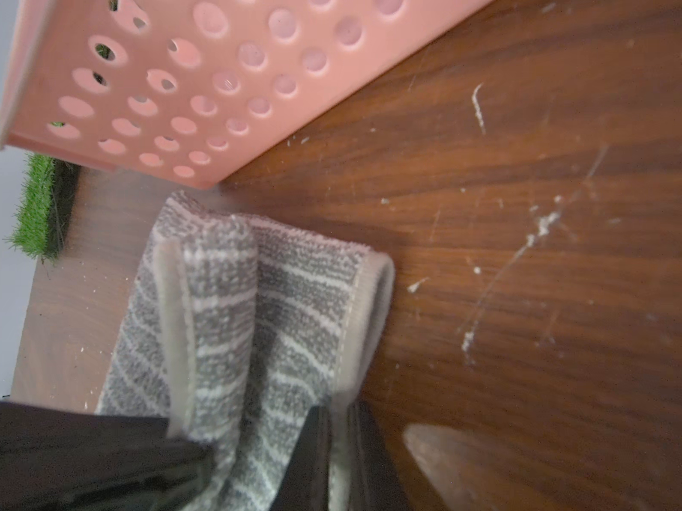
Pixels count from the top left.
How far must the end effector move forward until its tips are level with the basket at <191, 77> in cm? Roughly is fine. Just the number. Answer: 5
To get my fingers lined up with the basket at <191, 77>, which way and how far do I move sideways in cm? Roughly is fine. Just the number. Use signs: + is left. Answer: +5
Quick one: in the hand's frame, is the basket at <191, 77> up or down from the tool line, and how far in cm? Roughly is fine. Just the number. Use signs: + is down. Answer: -9
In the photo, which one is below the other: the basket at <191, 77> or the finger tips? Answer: the finger tips
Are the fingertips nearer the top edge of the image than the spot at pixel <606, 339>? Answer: no
